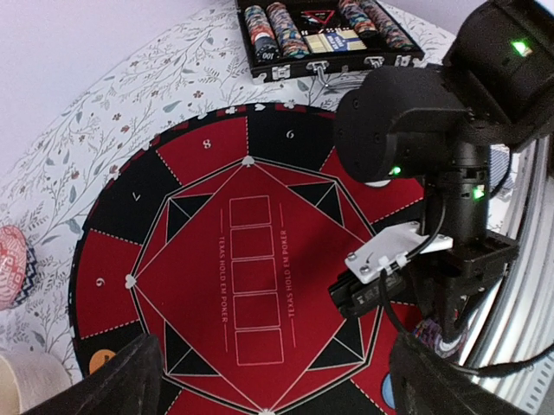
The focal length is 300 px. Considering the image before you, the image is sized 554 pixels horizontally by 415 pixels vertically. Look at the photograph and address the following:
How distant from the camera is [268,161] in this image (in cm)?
36.0

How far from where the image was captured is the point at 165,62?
47.4 cm

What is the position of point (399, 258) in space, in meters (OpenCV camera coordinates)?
(0.083, 0.036, 0.182)

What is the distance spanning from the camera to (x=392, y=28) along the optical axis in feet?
1.387

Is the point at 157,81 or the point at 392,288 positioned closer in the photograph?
the point at 392,288

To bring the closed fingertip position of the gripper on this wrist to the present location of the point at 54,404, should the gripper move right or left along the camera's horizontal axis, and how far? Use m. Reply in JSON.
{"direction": "left", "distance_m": 0.053}

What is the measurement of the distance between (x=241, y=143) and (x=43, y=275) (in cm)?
32.9

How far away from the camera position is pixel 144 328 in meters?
0.279

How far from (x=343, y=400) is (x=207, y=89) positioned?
17.79 inches

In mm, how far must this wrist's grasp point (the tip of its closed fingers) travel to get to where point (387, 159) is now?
111

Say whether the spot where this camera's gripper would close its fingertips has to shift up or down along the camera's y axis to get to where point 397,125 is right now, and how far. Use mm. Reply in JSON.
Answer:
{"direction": "up", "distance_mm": 92}

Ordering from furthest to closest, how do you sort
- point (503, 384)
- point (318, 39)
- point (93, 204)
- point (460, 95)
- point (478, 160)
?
point (318, 39) > point (93, 204) > point (503, 384) > point (478, 160) > point (460, 95)

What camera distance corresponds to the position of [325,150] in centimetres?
36.3

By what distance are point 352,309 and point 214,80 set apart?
1.305 ft

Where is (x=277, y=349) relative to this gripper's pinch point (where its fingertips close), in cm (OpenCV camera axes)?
(0.3, 9.1, 17.2)

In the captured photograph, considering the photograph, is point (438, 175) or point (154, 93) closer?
point (438, 175)

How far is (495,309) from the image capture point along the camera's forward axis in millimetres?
269

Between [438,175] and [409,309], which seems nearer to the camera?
[438,175]

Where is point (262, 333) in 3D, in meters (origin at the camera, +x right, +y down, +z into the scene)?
(-0.012, 0.128, 0.274)

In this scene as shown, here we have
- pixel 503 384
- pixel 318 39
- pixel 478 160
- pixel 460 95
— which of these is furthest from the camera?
pixel 318 39

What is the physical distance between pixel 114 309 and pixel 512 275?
48.3 centimetres

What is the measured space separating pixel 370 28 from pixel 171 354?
0.559m

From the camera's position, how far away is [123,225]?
1.093 ft

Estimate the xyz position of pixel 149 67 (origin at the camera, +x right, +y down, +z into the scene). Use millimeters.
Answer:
(-232, -255, 474)

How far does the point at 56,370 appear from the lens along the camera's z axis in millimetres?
249

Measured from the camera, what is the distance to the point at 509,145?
14.2cm

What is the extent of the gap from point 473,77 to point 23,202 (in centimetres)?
58.6
